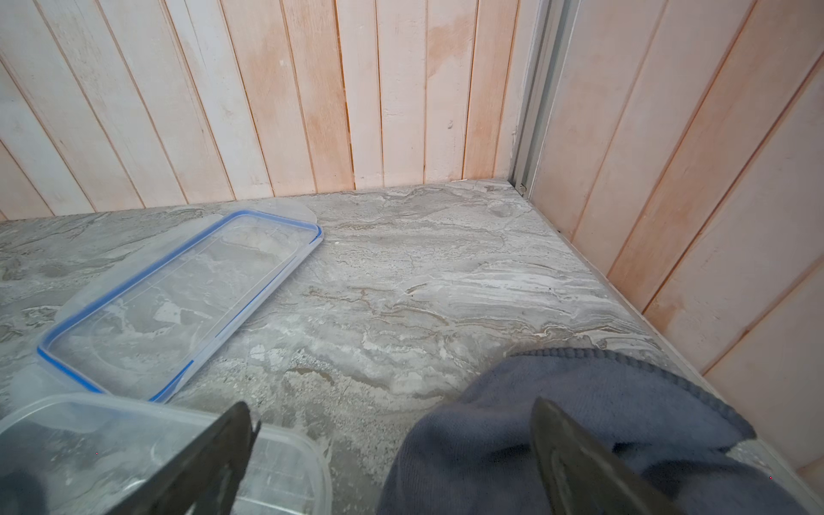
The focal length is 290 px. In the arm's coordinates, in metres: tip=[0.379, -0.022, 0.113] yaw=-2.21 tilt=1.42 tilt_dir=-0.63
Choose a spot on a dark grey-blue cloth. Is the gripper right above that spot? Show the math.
Dark grey-blue cloth: at (498, 429)
Going straight down, the gripper lands at: (404, 493)
Error right in the picture ≈ 0.045 m
Error up in the picture ≈ 0.017 m
Picture right, in the arm's axes = (cos(yaw), sin(yaw)) = (cos(-2.21), sin(-2.21)) = (-0.597, -0.803)
Picture up, in the arm's axes = (-sin(yaw), cos(yaw)) = (0.803, -0.597)
Move = error right × picture right + error up × picture up = 0.045 × (-0.597, -0.803) + 0.017 × (0.803, -0.597) = (-0.013, -0.046) m
New position = tip + move = (0.379, -0.022) + (-0.013, -0.046) = (0.366, -0.068) m
Distance to move = √((-0.013)² + (-0.046)²) = 0.048 m
Lined up (within 0.02 m)? 0.048 ≥ 0.02, so no
